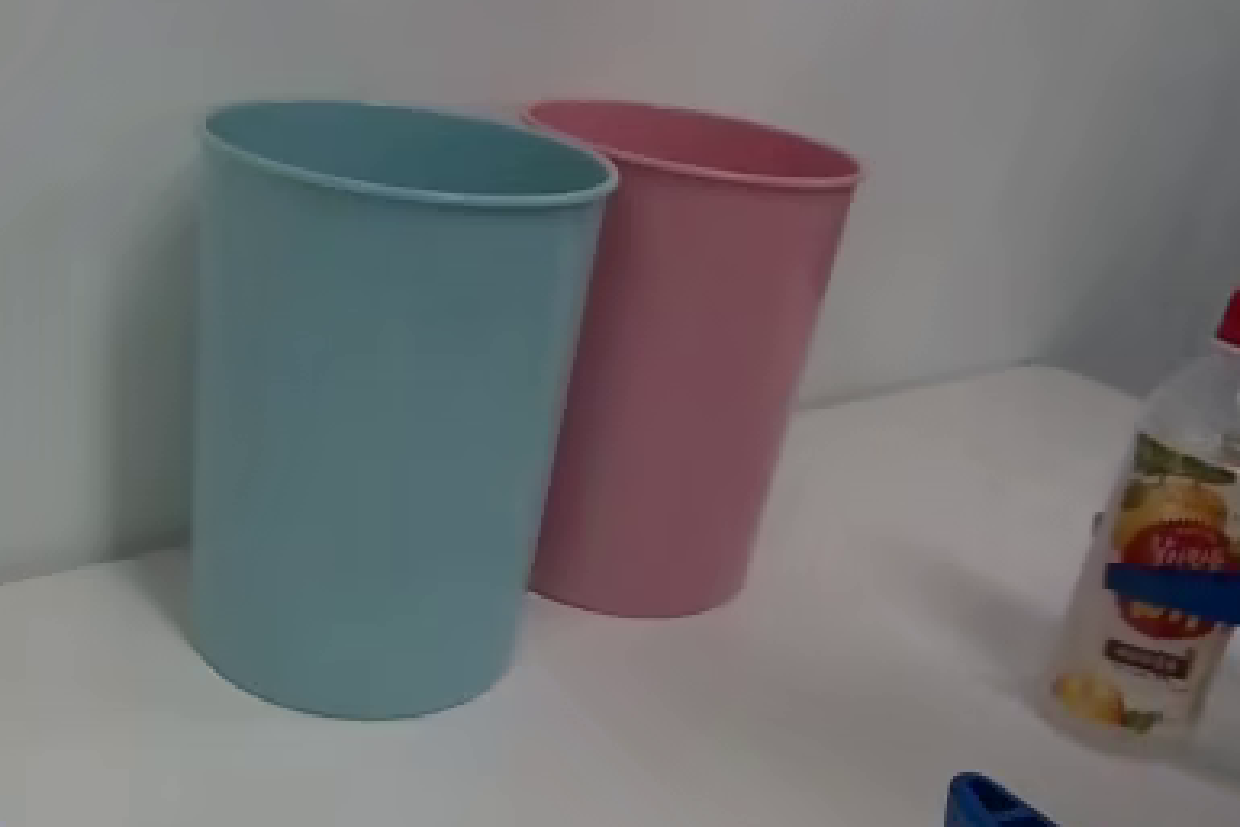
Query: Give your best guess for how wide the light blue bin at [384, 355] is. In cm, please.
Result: 14
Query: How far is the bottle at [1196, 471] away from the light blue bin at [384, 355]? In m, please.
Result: 0.34
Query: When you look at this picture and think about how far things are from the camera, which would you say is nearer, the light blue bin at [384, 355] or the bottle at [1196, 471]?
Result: light blue bin
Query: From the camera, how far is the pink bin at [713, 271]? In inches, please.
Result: 21
